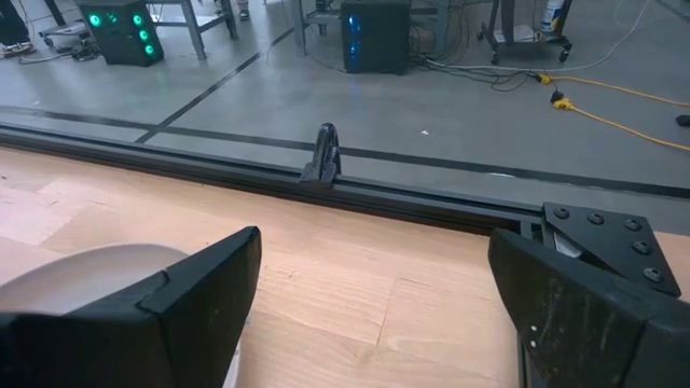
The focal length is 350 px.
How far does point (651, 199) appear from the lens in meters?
1.340

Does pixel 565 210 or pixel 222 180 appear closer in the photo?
pixel 565 210

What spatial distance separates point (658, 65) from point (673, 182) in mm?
1335

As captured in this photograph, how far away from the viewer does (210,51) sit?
3.072m

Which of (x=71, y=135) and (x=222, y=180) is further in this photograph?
(x=71, y=135)

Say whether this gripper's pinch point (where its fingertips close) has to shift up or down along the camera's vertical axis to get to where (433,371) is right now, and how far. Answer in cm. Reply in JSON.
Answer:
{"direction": "down", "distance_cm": 7.5}

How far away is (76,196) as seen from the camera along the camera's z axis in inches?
12.29

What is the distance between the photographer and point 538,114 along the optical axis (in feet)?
6.191

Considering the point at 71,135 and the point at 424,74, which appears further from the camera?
the point at 424,74

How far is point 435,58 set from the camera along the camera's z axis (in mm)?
2565

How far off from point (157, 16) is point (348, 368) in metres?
4.074

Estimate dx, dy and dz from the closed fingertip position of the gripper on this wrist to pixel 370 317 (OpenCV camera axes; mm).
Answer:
(5, 55, 98)

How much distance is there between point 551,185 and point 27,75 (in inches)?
158.85

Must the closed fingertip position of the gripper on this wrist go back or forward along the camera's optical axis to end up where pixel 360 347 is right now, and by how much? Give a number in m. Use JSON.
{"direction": "forward", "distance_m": 0.084}

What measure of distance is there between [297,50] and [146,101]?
1.240 m

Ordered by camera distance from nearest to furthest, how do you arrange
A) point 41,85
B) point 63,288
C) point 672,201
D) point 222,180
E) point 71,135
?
1. point 63,288
2. point 222,180
3. point 71,135
4. point 672,201
5. point 41,85

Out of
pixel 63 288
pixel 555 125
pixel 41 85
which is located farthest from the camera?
pixel 41 85

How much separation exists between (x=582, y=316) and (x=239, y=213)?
0.250 m

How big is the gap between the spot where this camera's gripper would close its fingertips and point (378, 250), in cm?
13.9

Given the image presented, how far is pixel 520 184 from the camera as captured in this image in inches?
57.44

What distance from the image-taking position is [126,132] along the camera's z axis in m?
2.144

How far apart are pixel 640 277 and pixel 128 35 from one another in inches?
146.89

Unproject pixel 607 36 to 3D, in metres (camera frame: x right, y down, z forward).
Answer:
(2.016, -1.204, 2.630)

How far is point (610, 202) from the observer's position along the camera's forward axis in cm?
134.5

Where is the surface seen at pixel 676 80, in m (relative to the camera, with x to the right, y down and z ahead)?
(1.998, -0.681, 2.072)

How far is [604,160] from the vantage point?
154.7 centimetres

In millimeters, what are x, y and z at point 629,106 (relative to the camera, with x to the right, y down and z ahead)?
(1565, -480, 1888)
